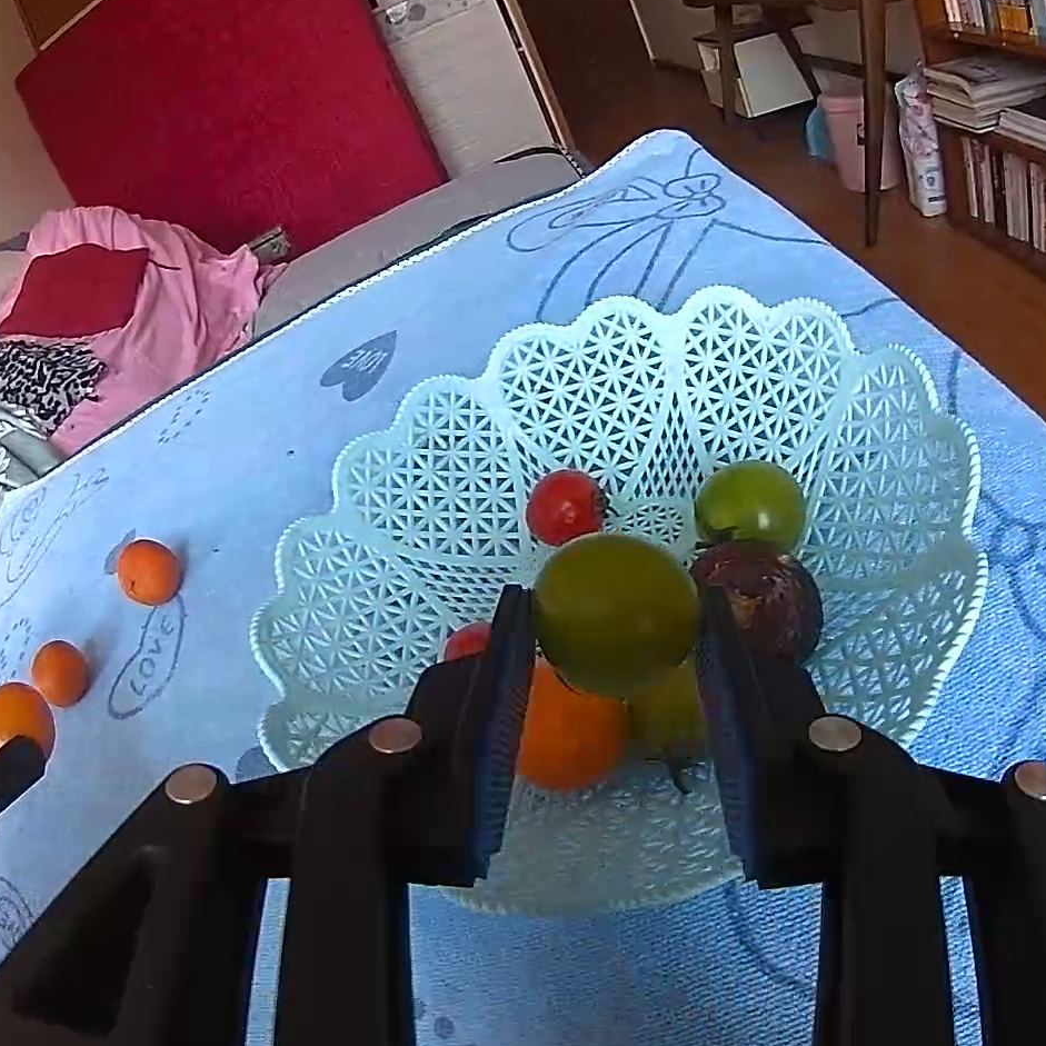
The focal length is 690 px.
Input: If the dark fruit at (773, 598) and the green fruit at (613, 603) were accidentally swapped, on which side of the green fruit at (613, 603) would the dark fruit at (773, 598) then be, left or right?
Output: left
Input: Nudge the red tomato at (563, 512) a little leftward in the picture: are the orange fruit at (149, 573) and the red tomato at (563, 512) then further apart or closer together?
Output: closer together
Input: To centre the dark fruit at (773, 598) in view, should the wrist camera pan left or right?
Output: right
Input: Suppose the green fruit at (613, 603) and the dark fruit at (773, 598) traded spots. Would the green fruit at (613, 603) then be nearer the camera than the dark fruit at (773, 598)?
Output: no
Input: So that the arms' paths don't cross, which object should the right-hand arm in the image handle, the orange fruit at (149, 573) or the red tomato at (563, 512)?
Output: the red tomato
